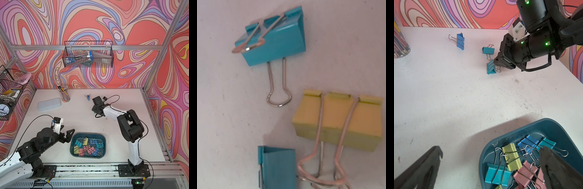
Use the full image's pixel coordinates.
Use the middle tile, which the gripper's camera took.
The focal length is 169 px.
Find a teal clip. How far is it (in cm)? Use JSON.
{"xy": [279, 186], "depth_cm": 11.8}
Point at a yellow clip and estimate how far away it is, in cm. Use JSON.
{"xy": [338, 121], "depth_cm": 10.6}
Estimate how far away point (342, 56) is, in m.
0.123
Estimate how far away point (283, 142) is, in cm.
13.7
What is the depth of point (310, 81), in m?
0.131
